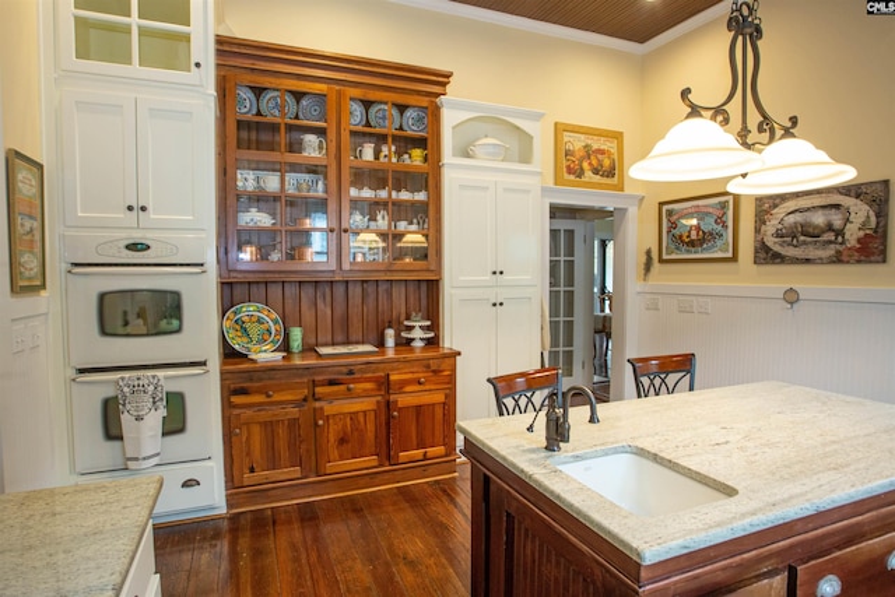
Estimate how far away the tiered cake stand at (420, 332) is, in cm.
344.5
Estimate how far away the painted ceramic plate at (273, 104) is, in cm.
304.1
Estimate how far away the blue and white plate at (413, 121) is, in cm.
338.3
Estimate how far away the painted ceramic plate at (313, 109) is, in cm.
312.3
